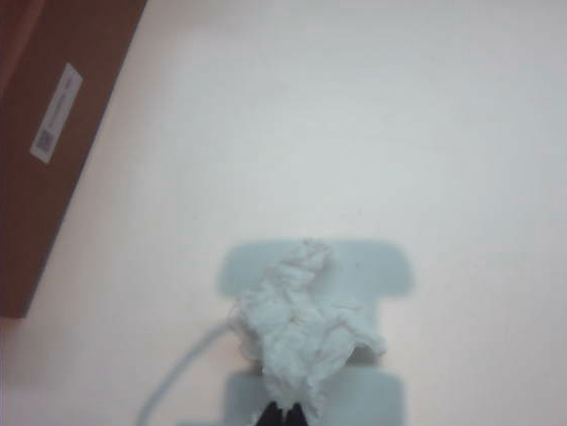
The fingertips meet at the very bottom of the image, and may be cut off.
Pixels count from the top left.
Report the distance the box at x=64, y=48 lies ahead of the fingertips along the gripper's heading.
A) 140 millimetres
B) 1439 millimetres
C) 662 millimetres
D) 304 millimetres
A
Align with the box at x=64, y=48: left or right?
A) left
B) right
A
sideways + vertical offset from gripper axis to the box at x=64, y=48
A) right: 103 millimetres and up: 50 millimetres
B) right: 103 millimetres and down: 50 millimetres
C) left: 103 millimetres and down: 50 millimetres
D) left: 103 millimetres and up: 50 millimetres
D
